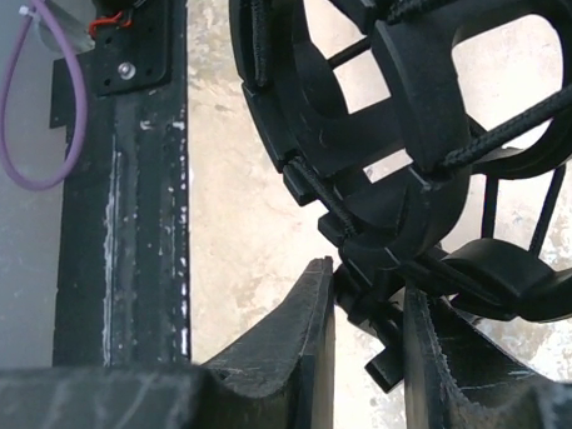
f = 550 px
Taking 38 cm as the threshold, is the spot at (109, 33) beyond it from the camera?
Yes
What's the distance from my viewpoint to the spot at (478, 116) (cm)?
Its depth is about 35.4 cm.
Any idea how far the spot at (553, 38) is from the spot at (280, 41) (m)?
Straight line: 0.291 m.
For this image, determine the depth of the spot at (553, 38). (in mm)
It's 344 mm away.
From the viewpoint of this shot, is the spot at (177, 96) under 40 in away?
Yes
